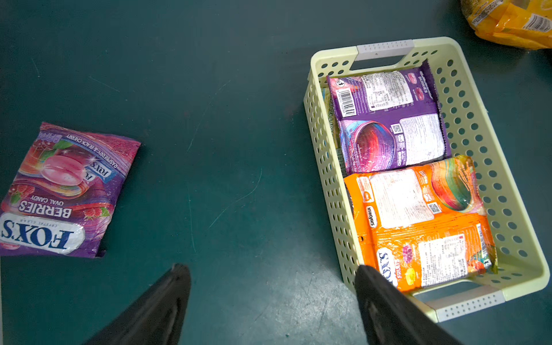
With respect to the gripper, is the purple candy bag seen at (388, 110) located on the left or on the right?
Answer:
right
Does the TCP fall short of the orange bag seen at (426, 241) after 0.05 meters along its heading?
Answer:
yes
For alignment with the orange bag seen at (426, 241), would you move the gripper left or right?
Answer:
right
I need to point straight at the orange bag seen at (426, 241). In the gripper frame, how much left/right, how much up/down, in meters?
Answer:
right by 0.176 meters; down by 0.083 meters
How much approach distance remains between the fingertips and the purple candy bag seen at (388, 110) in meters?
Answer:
~0.190 meters
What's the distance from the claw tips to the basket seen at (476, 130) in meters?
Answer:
~0.315 meters
